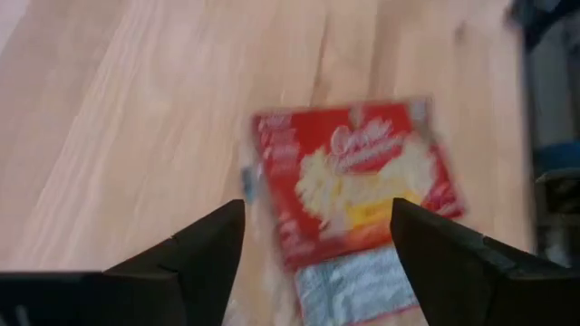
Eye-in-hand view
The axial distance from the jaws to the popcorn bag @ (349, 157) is 10.0 cm.
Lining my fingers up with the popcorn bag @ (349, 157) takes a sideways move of 3.0 cm right.
